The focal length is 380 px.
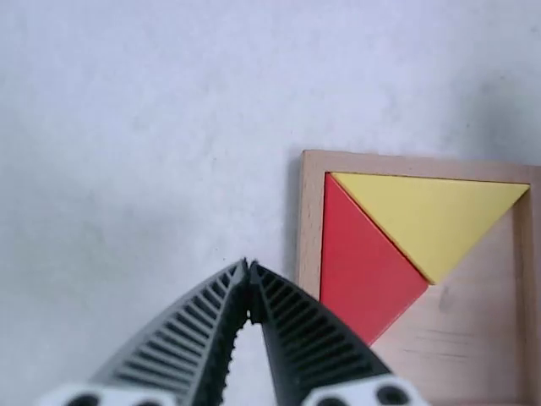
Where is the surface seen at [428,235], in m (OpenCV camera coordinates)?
(0.071, 0.016, 0.165)

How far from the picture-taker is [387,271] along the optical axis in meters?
0.161

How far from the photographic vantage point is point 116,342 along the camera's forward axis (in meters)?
0.156

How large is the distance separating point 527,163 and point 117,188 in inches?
7.28

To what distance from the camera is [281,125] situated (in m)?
0.169

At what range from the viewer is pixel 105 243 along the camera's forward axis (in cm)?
15.8

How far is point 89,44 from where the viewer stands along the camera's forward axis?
16.4 cm

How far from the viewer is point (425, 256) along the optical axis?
16.3cm

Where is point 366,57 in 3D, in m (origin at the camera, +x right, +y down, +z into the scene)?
(0.047, -0.064, 0.175)

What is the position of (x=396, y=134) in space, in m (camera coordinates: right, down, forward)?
(0.060, -0.029, 0.174)

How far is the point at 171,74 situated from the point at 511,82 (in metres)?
0.157

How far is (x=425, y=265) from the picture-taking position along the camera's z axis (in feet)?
0.534

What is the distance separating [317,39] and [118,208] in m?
0.114

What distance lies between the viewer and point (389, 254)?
6.35 inches

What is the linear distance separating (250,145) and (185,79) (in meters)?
0.040

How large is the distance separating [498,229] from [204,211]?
13.2cm

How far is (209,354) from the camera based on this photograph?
0.304ft

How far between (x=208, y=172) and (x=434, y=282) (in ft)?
0.347
